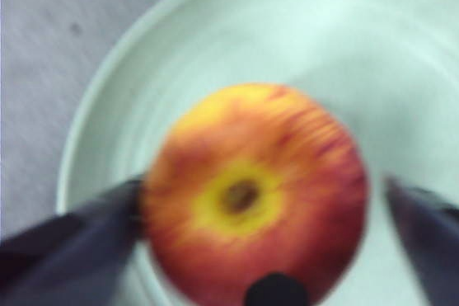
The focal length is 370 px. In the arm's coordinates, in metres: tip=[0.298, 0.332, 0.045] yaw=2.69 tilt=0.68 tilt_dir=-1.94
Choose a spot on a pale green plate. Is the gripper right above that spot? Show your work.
Pale green plate: pixel (395, 58)
Going straight down, the gripper lands at: (269, 178)
Error right in the image ≈ 0.055 m
Error up in the image ≈ 0.057 m
Image right, in the arm's axes = (cos(yaw), sin(yaw)) = (cos(2.69), sin(2.69)) = (-0.900, 0.436)
Image up, in the arm's axes = (-sin(yaw), cos(yaw)) = (-0.436, -0.900)
Move = error right · image right + error up · image up = 0.055 · (-0.900, 0.436) + 0.057 · (-0.436, -0.900) = (-0.074, -0.027) m
Goal = tip + move = (0.298, 0.332) + (-0.074, -0.027) = (0.224, 0.305) m
Length of the move = √((-0.074)² + (-0.027)²) = 0.079 m
Lined up (within 0.02 m)? 0.079 ≥ 0.02, so no
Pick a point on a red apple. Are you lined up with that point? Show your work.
Red apple: pixel (255, 190)
Going straight down, the gripper lands at: (269, 178)
Error right in the image ≈ -0.002 m
Error up in the image ≈ -0.007 m
Image right, in the arm's axes = (cos(yaw), sin(yaw)) = (cos(2.69), sin(2.69)) = (-0.900, 0.436)
Image up, in the arm's axes = (-sin(yaw), cos(yaw)) = (-0.436, -0.900)
Move = error right · image right + error up · image up = -0.002 · (-0.900, 0.436) + (-0.007) · (-0.436, -0.900) = (0.005, 0.005) m
Goal = tip + move = (0.298, 0.332) + (0.005, 0.005) = (0.303, 0.337) m
Length of the move = √(0.005² + 0.005²) = 0.007 m
Lined up (within 0.02 m)? 0.007 < 0.02, so yes
